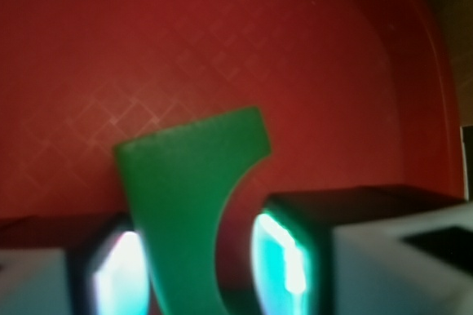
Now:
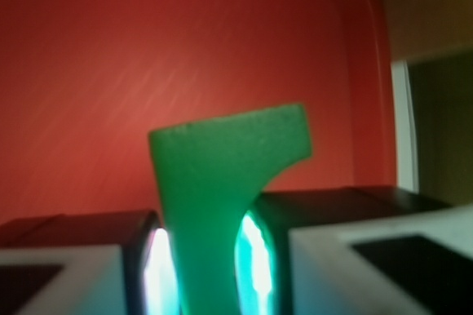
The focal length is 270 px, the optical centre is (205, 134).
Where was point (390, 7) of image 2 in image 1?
[459, 55]
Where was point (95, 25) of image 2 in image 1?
[8, 72]
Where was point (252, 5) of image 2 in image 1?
[263, 46]
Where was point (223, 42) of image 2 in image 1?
[218, 100]
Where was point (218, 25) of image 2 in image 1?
[211, 75]
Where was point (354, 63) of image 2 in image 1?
[408, 131]
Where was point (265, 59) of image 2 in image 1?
[283, 126]
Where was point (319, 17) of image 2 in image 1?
[357, 65]
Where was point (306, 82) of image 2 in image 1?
[342, 159]
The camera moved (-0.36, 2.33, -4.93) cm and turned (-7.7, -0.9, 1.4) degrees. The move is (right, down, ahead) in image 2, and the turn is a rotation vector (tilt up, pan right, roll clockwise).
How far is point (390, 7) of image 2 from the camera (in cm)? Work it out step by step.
Match in image 1: (459, 55)
Lens distortion: too large to triangulate
Depth by eye: about 13.0 cm
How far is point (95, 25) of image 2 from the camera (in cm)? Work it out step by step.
Match in image 1: (8, 72)
Lens distortion: too large to triangulate
Depth by eye: about 11.5 cm
